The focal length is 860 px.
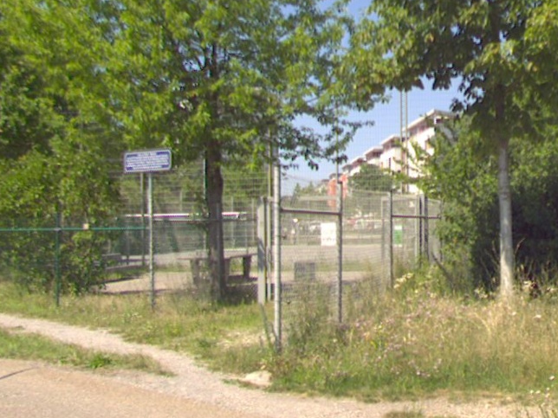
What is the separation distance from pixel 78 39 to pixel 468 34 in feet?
27.6

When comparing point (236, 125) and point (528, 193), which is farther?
point (236, 125)

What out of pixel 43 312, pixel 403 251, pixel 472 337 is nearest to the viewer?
pixel 472 337

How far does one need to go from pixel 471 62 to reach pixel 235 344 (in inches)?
181

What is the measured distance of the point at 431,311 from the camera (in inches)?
354

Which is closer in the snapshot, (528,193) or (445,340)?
(445,340)

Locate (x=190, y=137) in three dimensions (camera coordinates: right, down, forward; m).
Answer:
(-1.58, -1.29, 16.39)

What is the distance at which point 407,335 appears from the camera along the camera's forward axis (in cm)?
804

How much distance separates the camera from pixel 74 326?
14201mm

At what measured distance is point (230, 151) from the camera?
18864 mm

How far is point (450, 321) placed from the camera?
9261mm

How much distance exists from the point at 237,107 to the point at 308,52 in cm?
255

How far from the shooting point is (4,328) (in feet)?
44.6

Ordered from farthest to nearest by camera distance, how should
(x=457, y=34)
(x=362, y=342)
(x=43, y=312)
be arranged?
(x=43, y=312) > (x=457, y=34) > (x=362, y=342)

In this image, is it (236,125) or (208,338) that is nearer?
(208,338)

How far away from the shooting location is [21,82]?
99.7 feet

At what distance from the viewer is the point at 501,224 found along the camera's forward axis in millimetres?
12632

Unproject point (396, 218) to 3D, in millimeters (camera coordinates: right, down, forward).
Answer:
(1928, 150, 13886)

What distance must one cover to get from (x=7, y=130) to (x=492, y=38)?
20.8 metres

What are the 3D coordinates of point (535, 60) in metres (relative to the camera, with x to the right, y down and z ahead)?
(3.17, -1.79, 10.36)

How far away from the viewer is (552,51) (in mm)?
10365

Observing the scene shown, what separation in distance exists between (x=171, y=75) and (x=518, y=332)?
1047cm

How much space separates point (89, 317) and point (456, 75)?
7.55 m
